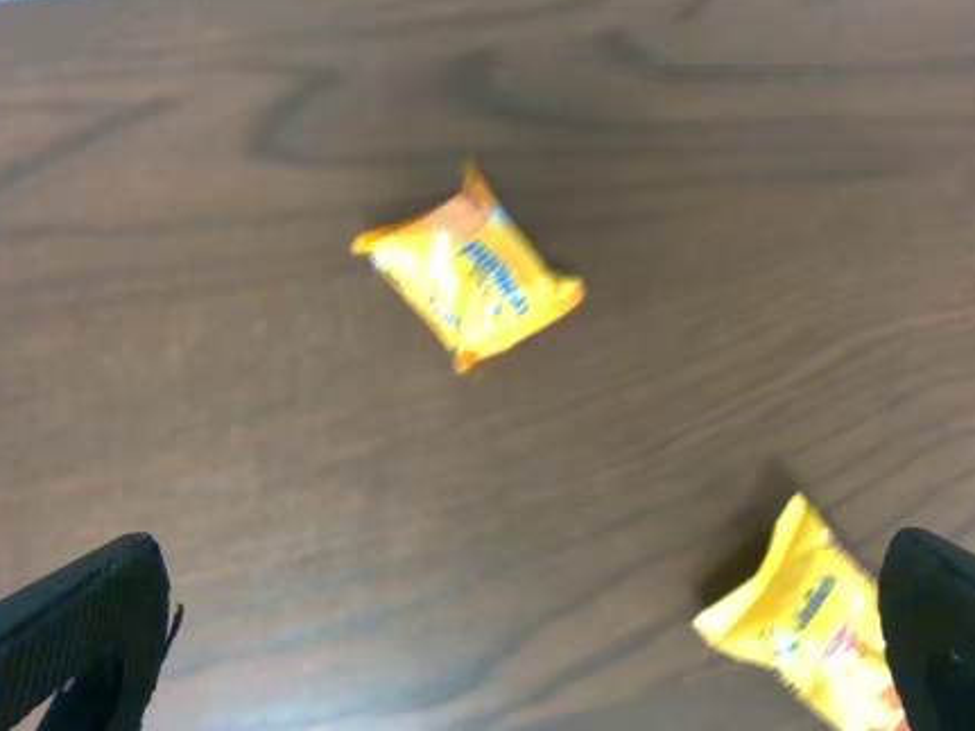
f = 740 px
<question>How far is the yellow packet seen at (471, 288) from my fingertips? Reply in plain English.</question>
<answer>The distance separating the yellow packet seen at (471, 288) from the fingertips is 20.3 centimeters.</answer>
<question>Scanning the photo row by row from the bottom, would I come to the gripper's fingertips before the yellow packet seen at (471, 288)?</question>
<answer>Yes.</answer>
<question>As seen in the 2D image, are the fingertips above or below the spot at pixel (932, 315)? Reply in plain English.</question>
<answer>The fingertips appear below the spot at pixel (932, 315) in the 2D image.</answer>
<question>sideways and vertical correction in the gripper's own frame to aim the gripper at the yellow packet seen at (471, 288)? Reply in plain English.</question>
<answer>To line the gripper up with the yellow packet seen at (471, 288) in its own frame, it should move 1.8 centimeters left and 3.8 centimeters down.</answer>
